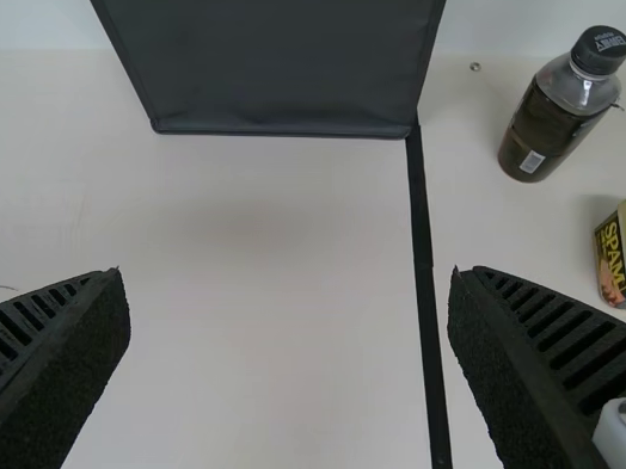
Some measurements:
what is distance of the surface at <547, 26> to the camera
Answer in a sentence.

By my estimate, the surface at <547, 26> is 22.5 inches from the camera.

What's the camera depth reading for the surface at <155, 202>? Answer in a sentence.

From the lens, the surface at <155, 202> is about 19.9 inches away.

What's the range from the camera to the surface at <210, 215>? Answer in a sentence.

The surface at <210, 215> lies at roughly 19.6 inches from the camera.

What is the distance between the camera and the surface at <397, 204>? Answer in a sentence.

The depth at the surface at <397, 204> is 19.8 inches.

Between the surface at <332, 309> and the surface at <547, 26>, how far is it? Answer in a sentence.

The surface at <332, 309> lies at a distance from the surface at <547, 26> of about 17.3 inches.

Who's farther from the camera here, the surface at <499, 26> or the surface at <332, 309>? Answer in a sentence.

As for the surface at <499, 26> and the surface at <332, 309>, the farther away is the surface at <499, 26>.

